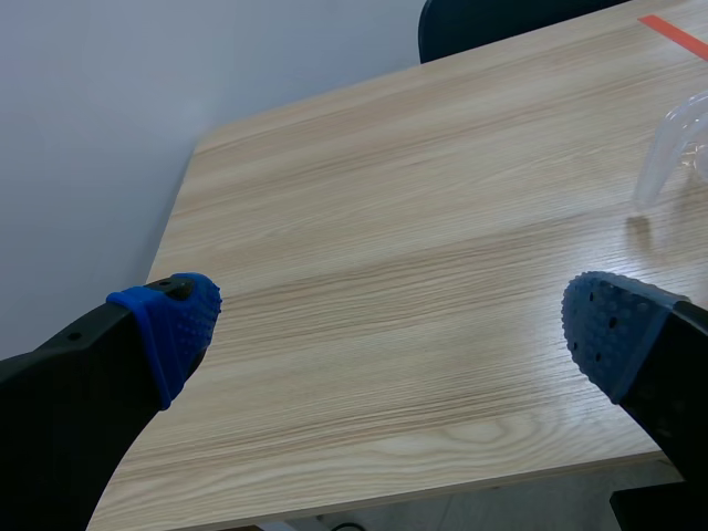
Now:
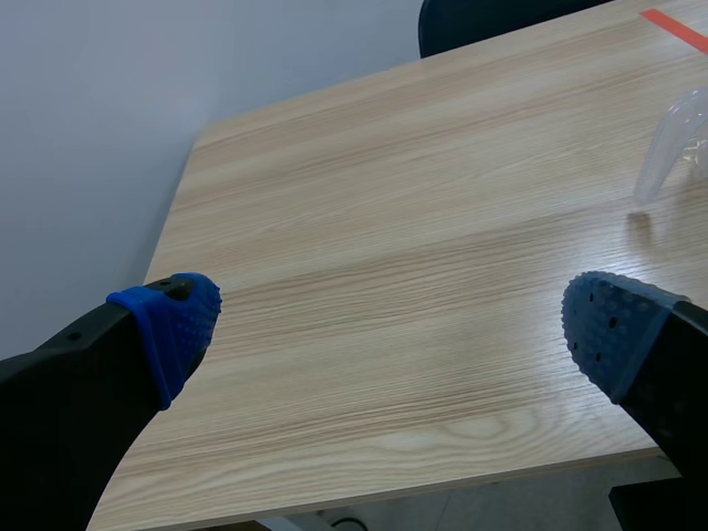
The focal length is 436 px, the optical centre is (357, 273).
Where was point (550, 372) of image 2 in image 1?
[550, 376]
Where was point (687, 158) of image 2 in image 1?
[686, 163]
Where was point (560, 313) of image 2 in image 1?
[560, 315]
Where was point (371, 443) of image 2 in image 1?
[371, 447]
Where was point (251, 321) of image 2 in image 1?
[252, 325]
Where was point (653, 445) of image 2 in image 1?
[653, 449]
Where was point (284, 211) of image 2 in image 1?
[285, 216]
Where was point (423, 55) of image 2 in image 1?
[422, 61]
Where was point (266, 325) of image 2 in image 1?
[266, 330]
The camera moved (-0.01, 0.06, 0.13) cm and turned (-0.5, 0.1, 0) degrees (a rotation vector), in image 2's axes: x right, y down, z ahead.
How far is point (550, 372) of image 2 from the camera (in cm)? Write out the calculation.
Match in image 1: (550, 376)
Lens distortion: small
With the camera's turn undone = (550, 376) rotated by (0.5, -0.1, 0) degrees = (549, 372)
Disparity in x = 549 − 550 = -1 px, too small to triangulate
Depth ≈ 29.1 cm
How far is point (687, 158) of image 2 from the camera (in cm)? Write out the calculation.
Match in image 1: (686, 163)
Lens distortion: small
With the camera's turn undone = (686, 163) rotated by (0.5, -0.1, 0) degrees = (686, 159)
Disparity in x = 686 − 687 = -1 px, too small to triangulate
Depth ≈ 37.5 cm
